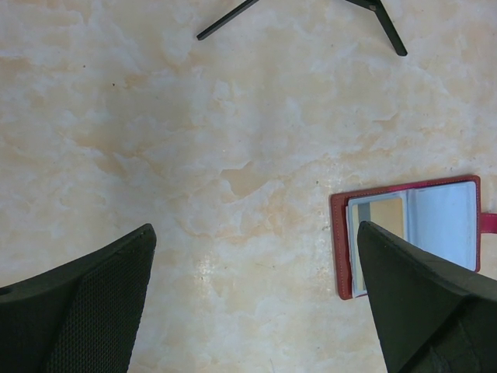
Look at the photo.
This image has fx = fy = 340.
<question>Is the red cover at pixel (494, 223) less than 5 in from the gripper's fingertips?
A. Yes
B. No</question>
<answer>B. No</answer>
